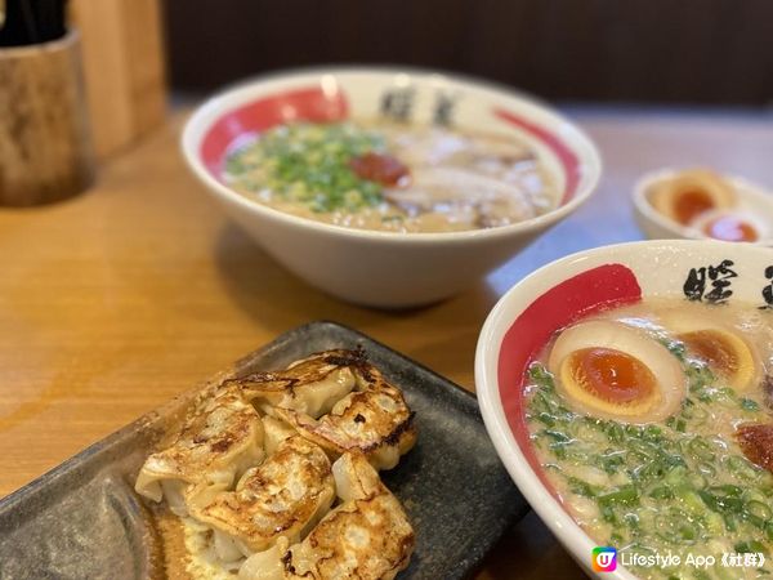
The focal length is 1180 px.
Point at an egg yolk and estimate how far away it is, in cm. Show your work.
Location: (612, 375)
Opposite edges: (568, 361), (655, 389)
Span in pixels = sqrt((655 - 568)^2 + (389 - 361)^2) = 91 px
True span ≈ 3.5 cm
Depth = focal length * true span / span in pixels = 1180 * 3.5 / 91 = 45.4 cm
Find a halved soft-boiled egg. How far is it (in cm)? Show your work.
Location: (616, 373)
Opposite edges: (553, 348), (683, 397)
Span in pixels = sqrt((683 - 553)^2 + (397 - 348)^2) = 139 px
True span ≈ 5.4 cm
Depth = focal length * true span / span in pixels = 1180 * 5.4 / 139 = 45.8 cm
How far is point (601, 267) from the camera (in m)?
0.479
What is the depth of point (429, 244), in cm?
50.5
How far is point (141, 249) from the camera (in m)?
0.618
